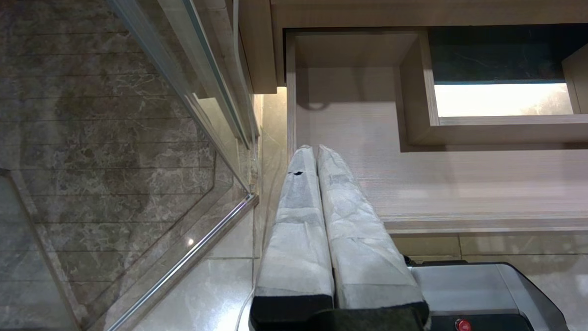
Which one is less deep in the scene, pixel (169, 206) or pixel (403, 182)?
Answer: Pixel (403, 182).
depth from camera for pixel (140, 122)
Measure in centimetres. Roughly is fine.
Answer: 97 cm.
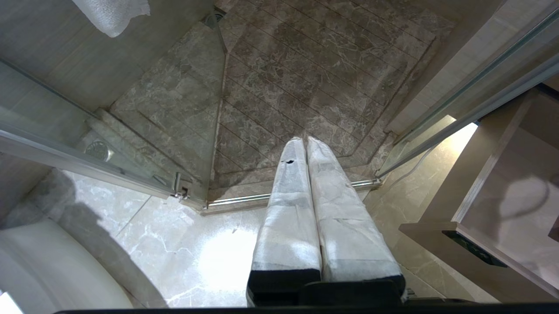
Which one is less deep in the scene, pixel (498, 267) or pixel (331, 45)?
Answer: Pixel (498, 267).
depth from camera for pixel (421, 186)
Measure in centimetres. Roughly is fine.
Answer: 96 cm.
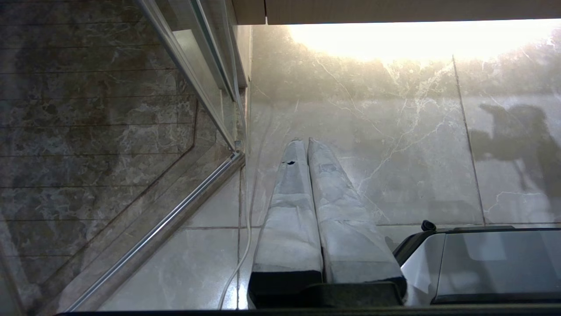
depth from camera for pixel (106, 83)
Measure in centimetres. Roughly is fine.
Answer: 75 cm.
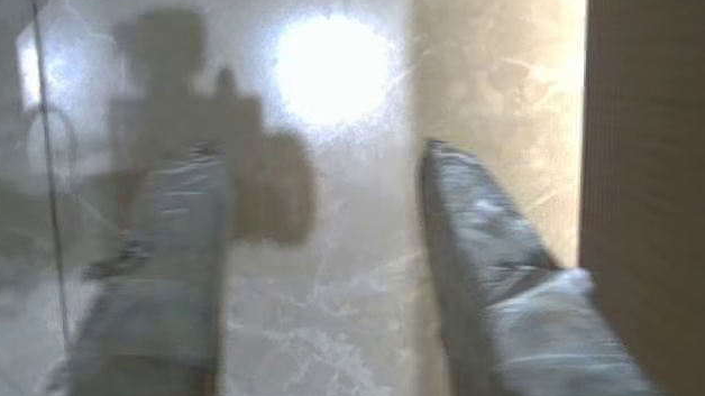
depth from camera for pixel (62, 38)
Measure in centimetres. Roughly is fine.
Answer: 61 cm.
